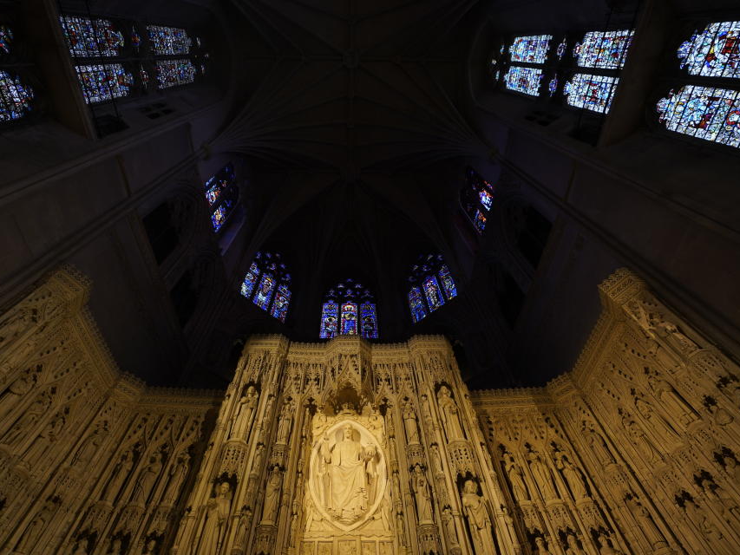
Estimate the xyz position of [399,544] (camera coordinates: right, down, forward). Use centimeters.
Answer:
(39, 358, 573)

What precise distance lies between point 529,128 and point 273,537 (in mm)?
10196

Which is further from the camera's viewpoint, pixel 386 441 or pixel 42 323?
pixel 386 441

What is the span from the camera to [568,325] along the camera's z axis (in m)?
9.05

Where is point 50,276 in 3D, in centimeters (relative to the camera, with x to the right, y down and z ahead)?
(-467, -2, 614)

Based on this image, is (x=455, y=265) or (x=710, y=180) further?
(x=455, y=265)

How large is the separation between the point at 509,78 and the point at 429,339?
9.83m

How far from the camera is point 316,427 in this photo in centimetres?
751

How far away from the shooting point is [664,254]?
6.41m

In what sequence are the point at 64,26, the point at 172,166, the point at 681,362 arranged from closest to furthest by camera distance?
the point at 681,362, the point at 64,26, the point at 172,166

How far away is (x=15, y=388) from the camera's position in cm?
554

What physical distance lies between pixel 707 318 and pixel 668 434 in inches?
65.8

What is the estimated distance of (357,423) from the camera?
24.7 ft

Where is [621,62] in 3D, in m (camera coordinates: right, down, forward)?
(5.39, -4.60, 9.28)

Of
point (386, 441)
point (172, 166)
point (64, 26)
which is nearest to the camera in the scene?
point (386, 441)

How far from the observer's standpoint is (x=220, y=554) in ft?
17.3

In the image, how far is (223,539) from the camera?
5.42m

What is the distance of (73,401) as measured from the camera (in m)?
6.61

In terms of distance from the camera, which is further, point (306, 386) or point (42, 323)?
point (306, 386)

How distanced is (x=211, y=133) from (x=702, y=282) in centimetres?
1277

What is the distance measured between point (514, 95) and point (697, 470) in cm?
1121

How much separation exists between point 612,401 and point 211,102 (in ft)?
42.5

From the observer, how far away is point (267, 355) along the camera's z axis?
8378 mm
